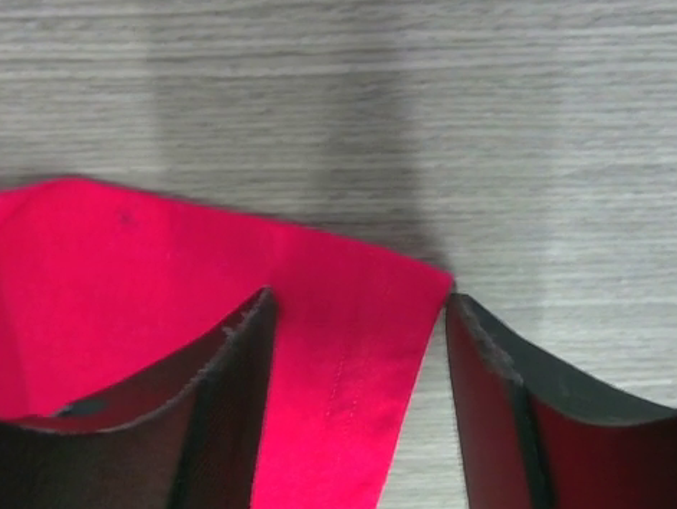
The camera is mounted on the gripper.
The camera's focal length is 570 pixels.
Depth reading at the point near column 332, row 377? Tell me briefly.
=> That's 16.2 cm.
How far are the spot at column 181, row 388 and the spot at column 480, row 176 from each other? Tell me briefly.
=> It comes to 9.1 cm.
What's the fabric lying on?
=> It's lying on a grey, wood-grain-patterned surface.
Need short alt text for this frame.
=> Two dark gripper fingers at the corner of a red cloth on a grey wood-grain surface.
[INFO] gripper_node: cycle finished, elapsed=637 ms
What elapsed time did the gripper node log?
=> It logged 637 ms.
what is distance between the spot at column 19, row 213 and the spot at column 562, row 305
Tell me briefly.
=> Best guess: 14.6 cm.
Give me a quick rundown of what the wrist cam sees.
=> A bright red piece of fabric lies on a grey surface with a streaky wood-grain look. Two dark gripper fingers come in from the bottom of the frame, on either side of one corner of the fabric. Nothing else is clearly visible.
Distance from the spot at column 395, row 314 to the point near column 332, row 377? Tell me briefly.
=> approx 2.6 cm
